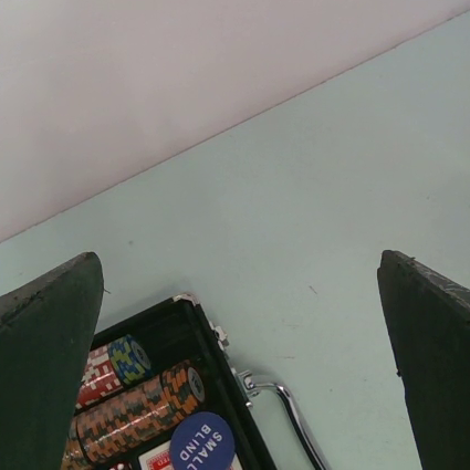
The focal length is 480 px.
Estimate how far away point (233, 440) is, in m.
0.337
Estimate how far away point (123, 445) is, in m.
0.343
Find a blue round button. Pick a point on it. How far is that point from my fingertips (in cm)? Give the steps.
Where the fingertips would meet: at (239, 263), depth ≈ 14.9 cm
Blue round button: at (201, 441), depth ≈ 33.9 cm
Forward = object depth − fingertip depth = 33.9 − 14.9 = 19.0 cm
Right of the fingertips ≈ -2.9 cm
Down from the fingertips ≈ 15.1 cm
Distance = √(forward² + right² + down²) = √(19.0² + (-2.9)² + 15.1²) = 24.4 cm
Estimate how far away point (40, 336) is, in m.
0.104
